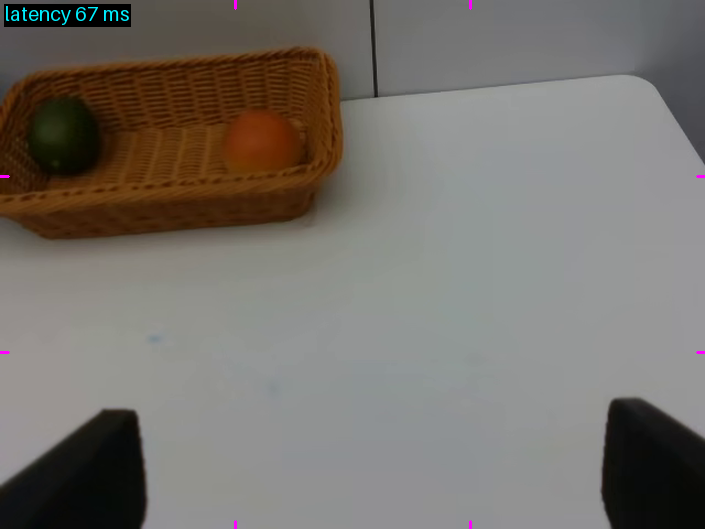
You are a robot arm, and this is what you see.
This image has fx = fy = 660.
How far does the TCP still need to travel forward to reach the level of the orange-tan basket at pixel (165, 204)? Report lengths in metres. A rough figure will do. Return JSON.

{"estimate_m": 0.39}

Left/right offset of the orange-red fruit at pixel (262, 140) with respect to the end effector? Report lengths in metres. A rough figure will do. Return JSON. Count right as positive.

{"right_m": -0.08}

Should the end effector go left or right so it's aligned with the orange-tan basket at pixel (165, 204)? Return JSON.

{"estimate": "left"}

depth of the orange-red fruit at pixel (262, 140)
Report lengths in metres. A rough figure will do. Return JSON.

{"estimate_m": 0.54}

